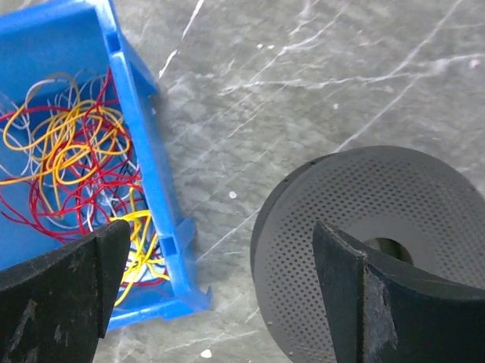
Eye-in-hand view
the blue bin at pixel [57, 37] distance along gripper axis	147 mm
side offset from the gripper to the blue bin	left by 117 mm
